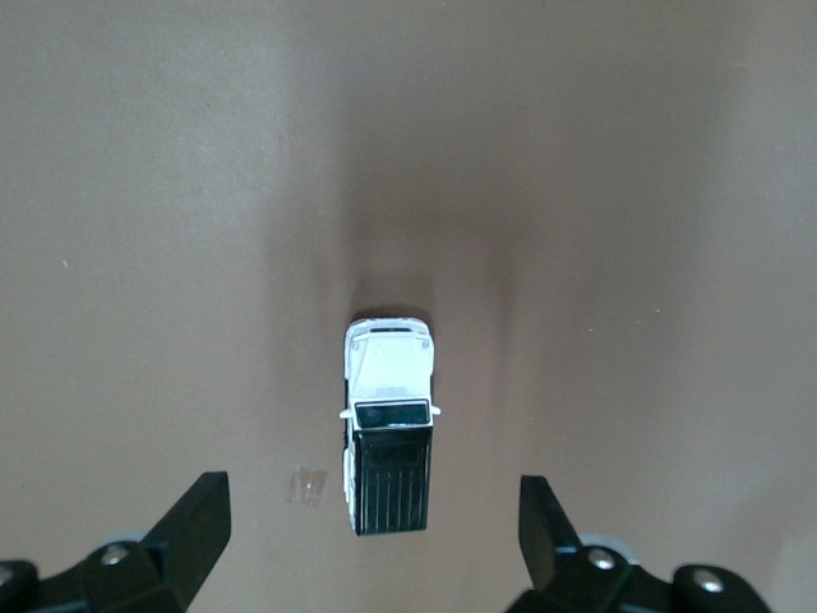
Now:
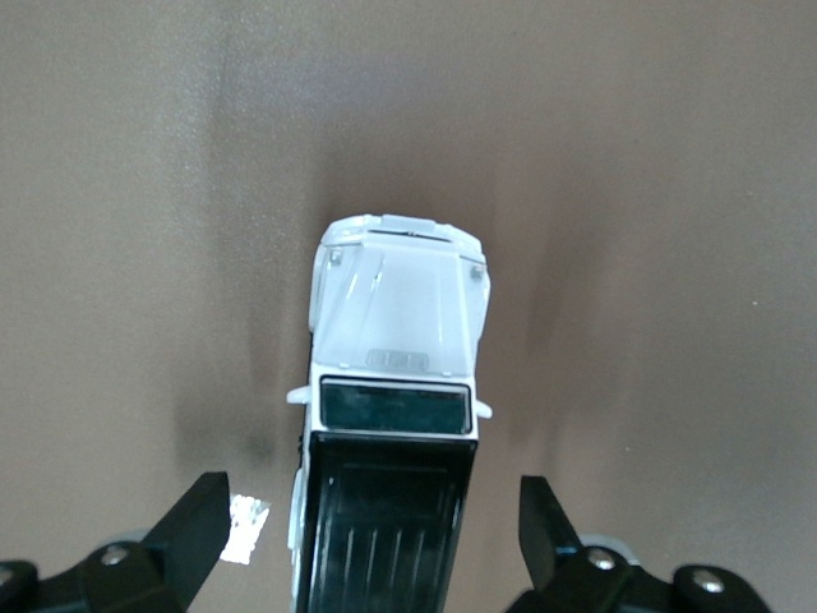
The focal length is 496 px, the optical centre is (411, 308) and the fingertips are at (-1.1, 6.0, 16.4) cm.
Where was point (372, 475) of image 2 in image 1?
[385, 448]
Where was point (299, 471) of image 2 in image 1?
[346, 450]
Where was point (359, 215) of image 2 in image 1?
[364, 318]
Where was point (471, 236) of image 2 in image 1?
[421, 322]
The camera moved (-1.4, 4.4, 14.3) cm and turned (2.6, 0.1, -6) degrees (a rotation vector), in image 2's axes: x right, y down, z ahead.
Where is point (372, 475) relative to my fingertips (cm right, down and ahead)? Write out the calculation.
Match in image 1: (385, 448)
Lens distortion: small
Without the rotation = (385, 448) rotated by (-2.6, -0.1, 6) degrees = (368, 469)
Disparity in y = 469 - 475 = -6 px, too small to triangulate
Depth: about 12.2 cm
Right of the camera = (x - centre x) * depth / focal length = (372 - 411) * 12.2 / 496 = -1.0 cm
Down from the camera = (y - centre y) * depth / focal length = (475 - 308) * 12.2 / 496 = 4.1 cm
Offset = (right, down, depth) - fingertips = (-1.0, 4.1, 12.2) - (-1.1, 6.0, 16.4) = (0.1, -1.9, -4.2) cm
Would closing now pinch that exact spot? no
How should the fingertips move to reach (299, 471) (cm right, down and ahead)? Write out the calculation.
Match in image 1: (346, 450)
Lens distortion: small
Without the rotation = (346, 450) rotated by (-2.6, -0.1, 6) degrees = (328, 467)
Disparity in x = 328 - 299 = 29 px
Pixels from centre = 328 - 411 = -83 px
Depth = (focal length * move right - pixels from centre * move ahead) / disparity = (496 * (-1.4) - (-83) * 14.3) / 29 = (-694.4 - (-1186.9)) / 29 = 492.5 / 29 = 17.0 cm
Right of the camera = (x - centre x) * depth / focal length = (299 - 411) * 17.0 / 496 = -3.8 cm
Down from the camera = (y - centre y) * depth / focal length = (471 - 308) * 17.0 / 496 = 5.6 cm
Offset = (right, down, depth) - fingertips = (-3.8, 5.6, 17.0) - (-1.1, 6.0, 16.4) = (-2.7, -0.4, 0.6) cm
Would closing now pinch that exact spot? maybe
